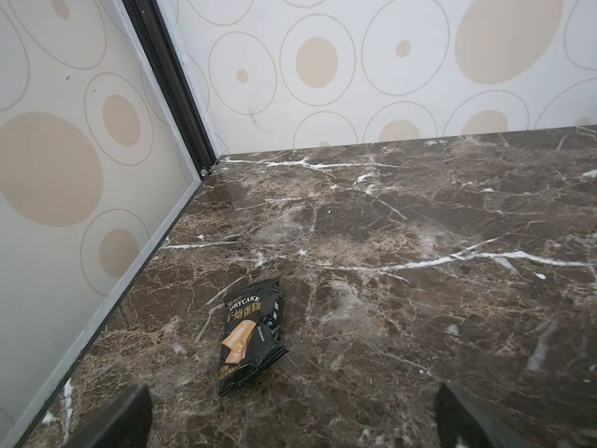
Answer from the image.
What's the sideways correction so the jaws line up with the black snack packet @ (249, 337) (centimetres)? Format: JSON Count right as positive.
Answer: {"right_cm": -3.0}
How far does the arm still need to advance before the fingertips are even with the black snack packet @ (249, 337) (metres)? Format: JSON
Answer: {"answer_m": 0.088}
